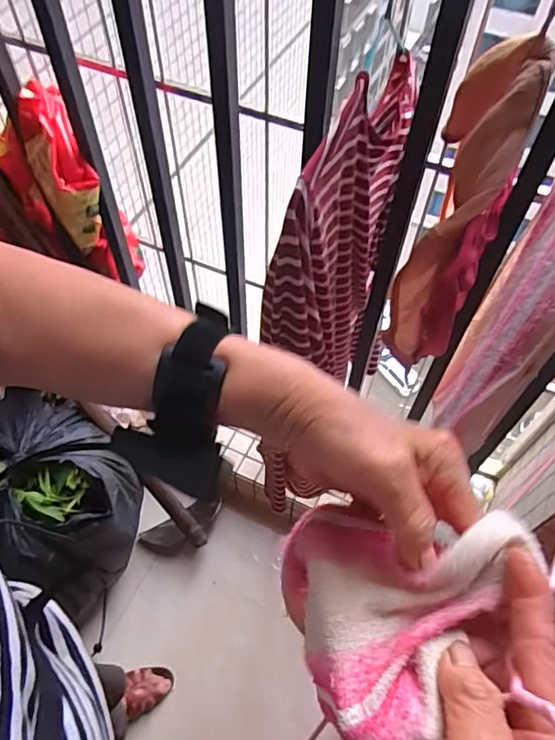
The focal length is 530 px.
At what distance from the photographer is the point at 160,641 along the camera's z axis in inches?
43.68

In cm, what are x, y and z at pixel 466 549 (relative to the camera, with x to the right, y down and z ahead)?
(8.6, 8.4, 23.6)

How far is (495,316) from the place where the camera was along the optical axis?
80.2 centimetres

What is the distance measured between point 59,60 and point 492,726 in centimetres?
91.5

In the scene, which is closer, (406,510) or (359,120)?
(406,510)

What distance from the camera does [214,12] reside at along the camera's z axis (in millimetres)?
676

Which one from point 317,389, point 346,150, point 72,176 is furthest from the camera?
point 72,176

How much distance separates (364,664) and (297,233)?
0.338 meters

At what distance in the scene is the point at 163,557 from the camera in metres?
1.227

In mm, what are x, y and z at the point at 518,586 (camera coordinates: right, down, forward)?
(107, 97, 227)

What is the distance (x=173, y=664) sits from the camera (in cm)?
108.3

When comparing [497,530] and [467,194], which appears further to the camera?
[467,194]

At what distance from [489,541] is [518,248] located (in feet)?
2.028

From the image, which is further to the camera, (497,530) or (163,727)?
(163,727)

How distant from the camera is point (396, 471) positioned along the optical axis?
9.47 inches

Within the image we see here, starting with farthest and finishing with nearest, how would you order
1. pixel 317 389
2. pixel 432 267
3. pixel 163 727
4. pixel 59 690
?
pixel 163 727
pixel 432 267
pixel 59 690
pixel 317 389

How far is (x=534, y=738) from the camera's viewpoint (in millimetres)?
187

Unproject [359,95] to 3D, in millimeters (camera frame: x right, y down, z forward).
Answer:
(67, -221, 496)

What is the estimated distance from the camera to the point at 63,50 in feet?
2.613

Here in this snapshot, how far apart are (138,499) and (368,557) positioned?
2.912 feet

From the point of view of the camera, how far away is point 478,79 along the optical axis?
0.572m

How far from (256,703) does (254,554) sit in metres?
0.332

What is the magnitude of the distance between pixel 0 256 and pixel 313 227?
0.869ft
